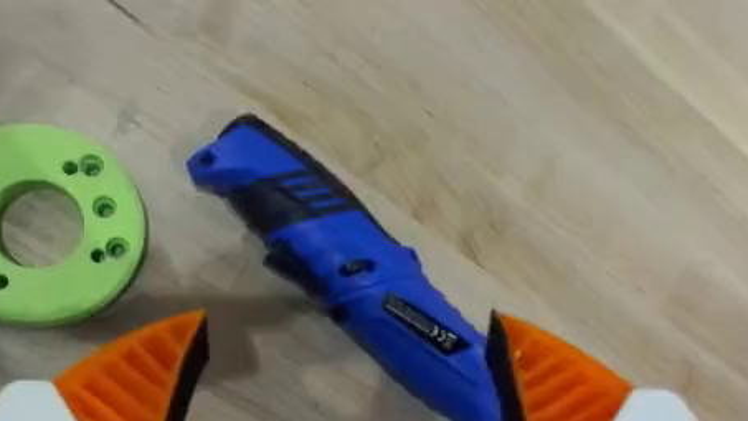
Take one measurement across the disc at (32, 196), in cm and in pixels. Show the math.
Real size: about 8.3 cm
Opposite edges: (32, 124), (32, 324)
Apparent size = 324 - 124 = 200 px
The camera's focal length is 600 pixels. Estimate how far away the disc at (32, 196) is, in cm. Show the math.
Distance = focal length * real size / apparent size = 600 * 8.3 / 200 = 24.9 cm
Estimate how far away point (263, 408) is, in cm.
29.1
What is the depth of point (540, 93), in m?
0.335
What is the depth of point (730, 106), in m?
0.369
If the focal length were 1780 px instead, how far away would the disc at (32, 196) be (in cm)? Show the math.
Distance = focal length * real size / apparent size = 1780 * 8.3 / 200 = 73.9 cm
